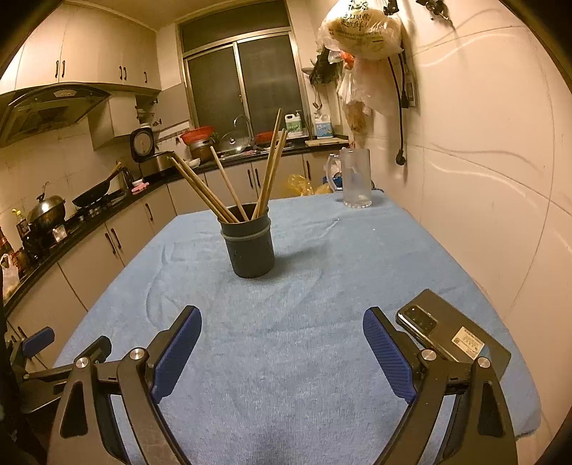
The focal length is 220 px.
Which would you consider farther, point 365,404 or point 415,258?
point 415,258

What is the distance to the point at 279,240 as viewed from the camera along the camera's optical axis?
0.449 metres

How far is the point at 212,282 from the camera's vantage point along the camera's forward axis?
35.7 cm

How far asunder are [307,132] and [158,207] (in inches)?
56.35

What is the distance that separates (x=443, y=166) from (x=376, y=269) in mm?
392

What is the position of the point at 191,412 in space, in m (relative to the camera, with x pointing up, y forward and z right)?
(-0.168, 0.161, -0.091)

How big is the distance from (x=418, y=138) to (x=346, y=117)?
64.8 centimetres

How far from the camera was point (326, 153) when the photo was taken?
141.8cm

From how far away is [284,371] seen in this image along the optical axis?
20.2cm

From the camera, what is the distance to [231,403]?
17.2cm

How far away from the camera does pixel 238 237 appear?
315 mm

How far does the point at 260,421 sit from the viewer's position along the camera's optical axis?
15.4 cm

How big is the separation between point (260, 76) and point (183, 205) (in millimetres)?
1426

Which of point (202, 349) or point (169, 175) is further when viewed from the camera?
point (169, 175)

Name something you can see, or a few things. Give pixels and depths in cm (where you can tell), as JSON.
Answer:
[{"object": "blue cloth", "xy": [303, 304], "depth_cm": 28.5}, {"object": "glass mug", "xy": [354, 179]}, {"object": "black phone", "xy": [443, 333], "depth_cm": 18.2}, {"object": "wooden chopsticks", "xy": [266, 172]}, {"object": "dark holder", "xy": [250, 247], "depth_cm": 32.6}]

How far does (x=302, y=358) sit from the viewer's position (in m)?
0.213

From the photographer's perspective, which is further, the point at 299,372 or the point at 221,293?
the point at 221,293

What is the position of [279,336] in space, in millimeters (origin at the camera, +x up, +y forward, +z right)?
(-106, 246, -3)
